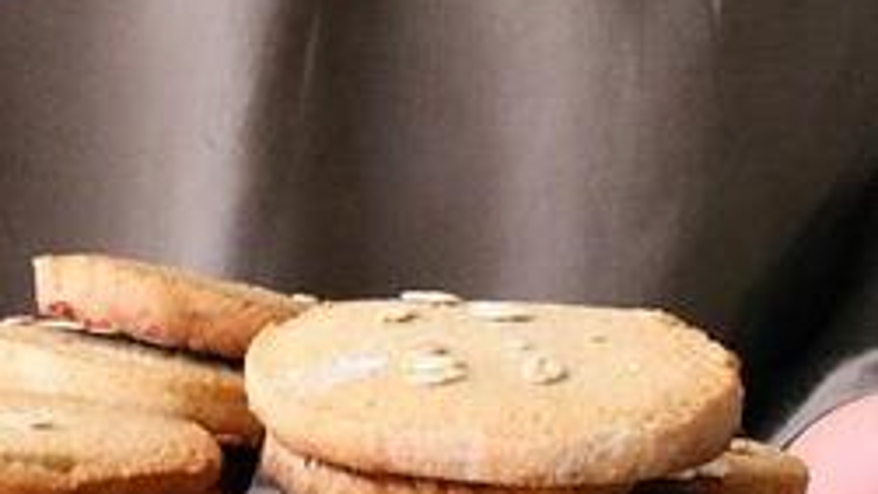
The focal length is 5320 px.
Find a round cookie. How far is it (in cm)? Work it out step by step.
Pixel: (494, 390)
Opposite edges: (246, 380), (739, 401)
Apparent span = sqrt((739 - 246)^2 + (401 - 380)^2) = 493 px
Actual span: about 7.5 cm
Distance from the camera = focal length * actual span / apparent span = 5320 * 7.5 / 493 = 80.9 cm
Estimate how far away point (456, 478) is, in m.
0.794
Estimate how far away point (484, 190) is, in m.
1.006
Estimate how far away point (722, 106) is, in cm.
100.5
